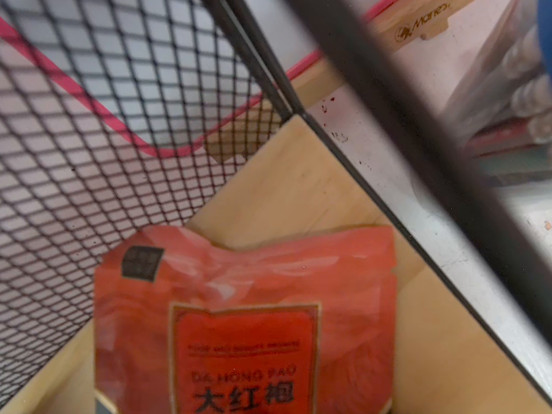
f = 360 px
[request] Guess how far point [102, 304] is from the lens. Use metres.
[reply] 0.108 m
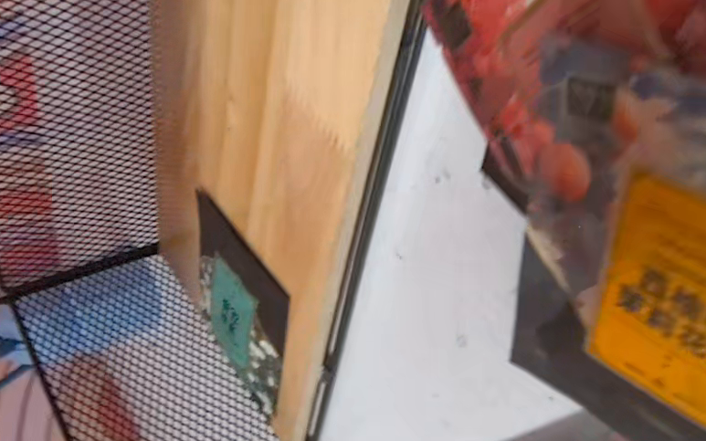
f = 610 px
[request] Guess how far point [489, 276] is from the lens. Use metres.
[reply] 0.187 m
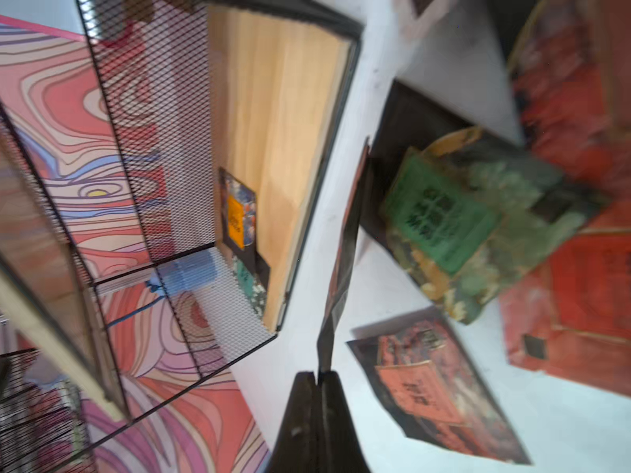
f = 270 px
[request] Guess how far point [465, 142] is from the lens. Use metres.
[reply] 0.109 m
